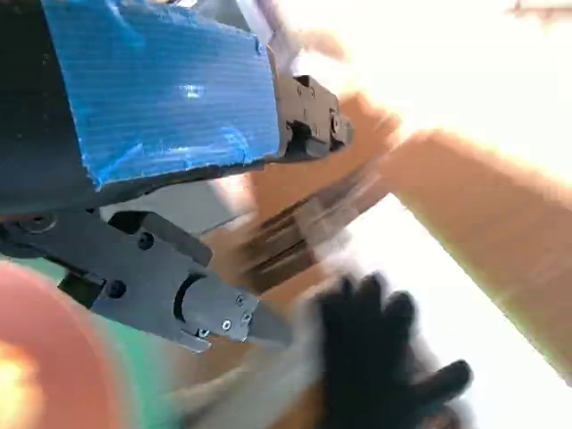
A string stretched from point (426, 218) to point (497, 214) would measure 0.42 metres.
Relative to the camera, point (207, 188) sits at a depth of 1.02 metres.
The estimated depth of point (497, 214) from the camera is 2.17 metres.
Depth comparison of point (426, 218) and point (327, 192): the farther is point (327, 192).
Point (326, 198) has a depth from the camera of 2.92 metres.
